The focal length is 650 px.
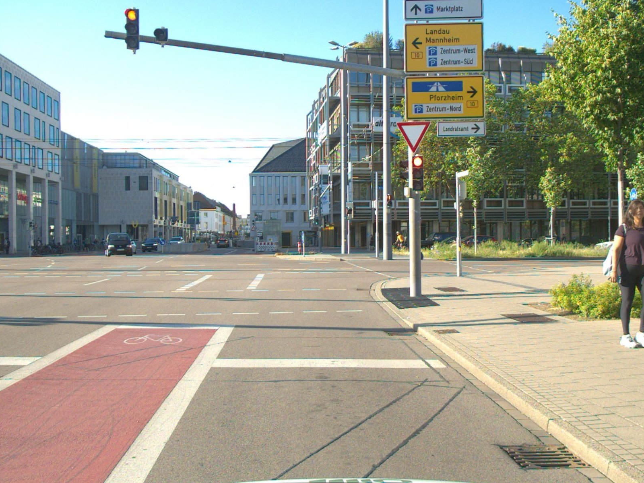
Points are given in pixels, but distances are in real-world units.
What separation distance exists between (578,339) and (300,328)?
4.23 m

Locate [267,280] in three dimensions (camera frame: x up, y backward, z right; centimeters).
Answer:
(-123, -2144, -179)

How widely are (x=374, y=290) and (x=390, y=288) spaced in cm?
67

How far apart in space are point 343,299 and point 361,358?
23.2 ft

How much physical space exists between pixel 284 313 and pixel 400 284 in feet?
24.9

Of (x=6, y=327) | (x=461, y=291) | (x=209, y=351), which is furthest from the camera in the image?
(x=461, y=291)

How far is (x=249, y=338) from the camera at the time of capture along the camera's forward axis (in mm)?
9535

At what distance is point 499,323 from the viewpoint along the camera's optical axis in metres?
10.4

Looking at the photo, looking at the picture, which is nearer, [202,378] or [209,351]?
[202,378]

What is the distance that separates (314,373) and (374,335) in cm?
288

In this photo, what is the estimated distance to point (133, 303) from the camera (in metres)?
14.1

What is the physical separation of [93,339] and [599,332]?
23.3 feet

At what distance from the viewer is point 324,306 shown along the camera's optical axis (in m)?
13.6

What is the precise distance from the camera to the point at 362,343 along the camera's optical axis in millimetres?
9164

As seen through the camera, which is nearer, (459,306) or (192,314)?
(192,314)

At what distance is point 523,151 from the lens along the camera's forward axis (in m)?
61.2

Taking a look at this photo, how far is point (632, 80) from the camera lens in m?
11.5

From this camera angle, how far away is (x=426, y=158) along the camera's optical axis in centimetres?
6315

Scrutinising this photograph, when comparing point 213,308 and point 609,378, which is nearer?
point 609,378

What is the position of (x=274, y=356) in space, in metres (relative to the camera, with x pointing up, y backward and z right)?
(-1.38, -8.18, -0.60)

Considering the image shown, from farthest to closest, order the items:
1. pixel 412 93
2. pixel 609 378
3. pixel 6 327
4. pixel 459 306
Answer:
1. pixel 412 93
2. pixel 459 306
3. pixel 6 327
4. pixel 609 378

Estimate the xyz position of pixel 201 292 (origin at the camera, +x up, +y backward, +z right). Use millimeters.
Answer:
(-1254, -16650, -3093)

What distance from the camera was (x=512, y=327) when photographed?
390 inches
